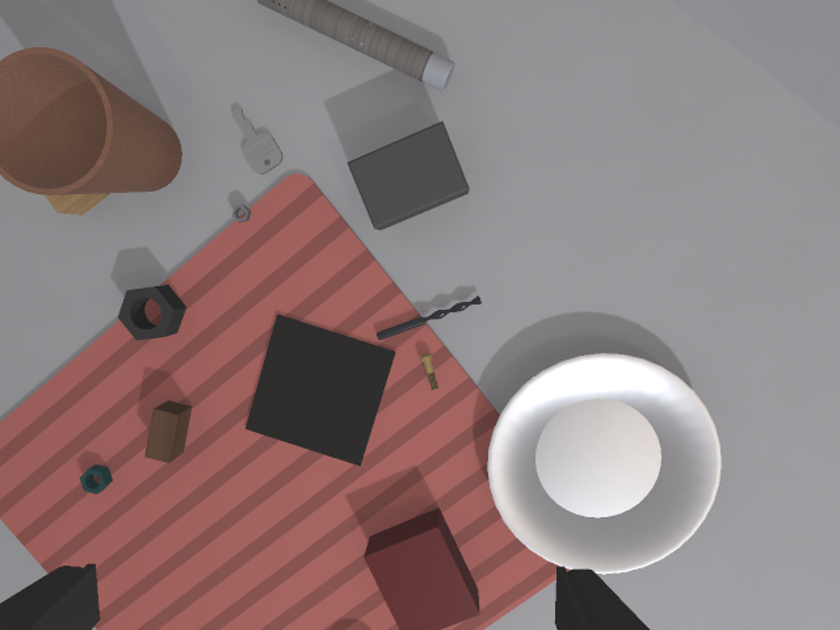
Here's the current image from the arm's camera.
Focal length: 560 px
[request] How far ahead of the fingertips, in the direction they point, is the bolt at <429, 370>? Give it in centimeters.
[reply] Roughly 25.1 centimeters
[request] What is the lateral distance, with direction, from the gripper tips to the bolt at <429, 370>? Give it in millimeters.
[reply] Right: 21 millimeters
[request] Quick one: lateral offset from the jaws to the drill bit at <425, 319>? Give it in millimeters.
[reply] Right: 18 millimeters
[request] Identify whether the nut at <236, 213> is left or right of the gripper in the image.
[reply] Left
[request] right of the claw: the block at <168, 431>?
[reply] No
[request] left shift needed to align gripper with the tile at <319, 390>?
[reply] Yes
